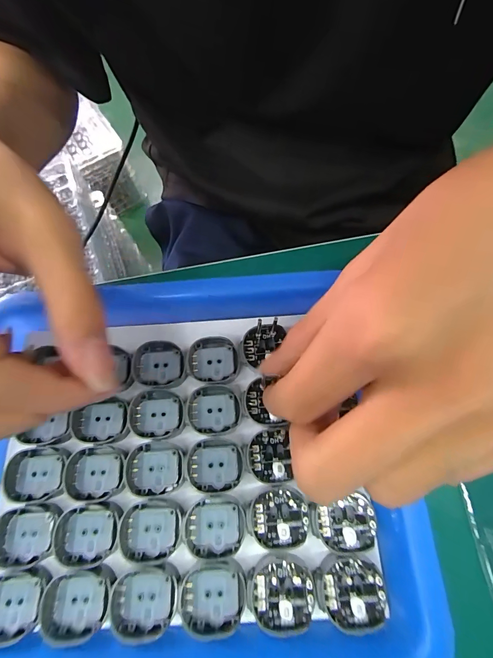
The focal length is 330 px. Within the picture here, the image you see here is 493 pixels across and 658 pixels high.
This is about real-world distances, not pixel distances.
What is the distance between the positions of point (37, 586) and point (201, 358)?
0.414 ft

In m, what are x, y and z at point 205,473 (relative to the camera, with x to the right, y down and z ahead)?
(-0.020, 0.072, 0.163)

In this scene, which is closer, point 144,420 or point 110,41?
point 144,420

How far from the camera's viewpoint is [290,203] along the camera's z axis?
0.30 meters

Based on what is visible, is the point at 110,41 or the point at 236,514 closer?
the point at 236,514

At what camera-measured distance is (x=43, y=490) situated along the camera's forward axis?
0.534 ft

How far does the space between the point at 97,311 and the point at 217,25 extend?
22.3 centimetres

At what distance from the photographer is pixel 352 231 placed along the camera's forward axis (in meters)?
0.29

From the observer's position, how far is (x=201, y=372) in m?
0.18

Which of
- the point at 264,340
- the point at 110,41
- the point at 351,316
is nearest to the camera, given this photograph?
the point at 351,316

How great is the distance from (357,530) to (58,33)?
1.125 ft

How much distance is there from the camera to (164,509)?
158 millimetres

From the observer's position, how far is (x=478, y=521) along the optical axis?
0.494 feet

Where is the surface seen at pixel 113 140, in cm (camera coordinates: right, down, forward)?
(-22.3, -31.7, 55.1)

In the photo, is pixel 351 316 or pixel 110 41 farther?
pixel 110 41

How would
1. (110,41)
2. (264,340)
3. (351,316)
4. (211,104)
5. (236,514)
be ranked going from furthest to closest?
(211,104) → (110,41) → (264,340) → (236,514) → (351,316)

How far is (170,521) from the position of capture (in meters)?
0.16

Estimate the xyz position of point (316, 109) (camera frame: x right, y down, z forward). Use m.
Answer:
(0.053, -0.167, 0.251)

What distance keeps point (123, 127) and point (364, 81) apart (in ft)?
1.52

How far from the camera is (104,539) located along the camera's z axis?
15.4 cm

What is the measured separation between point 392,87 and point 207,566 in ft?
1.01

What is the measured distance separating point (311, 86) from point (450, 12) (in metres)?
0.09

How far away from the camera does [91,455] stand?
0.553 ft
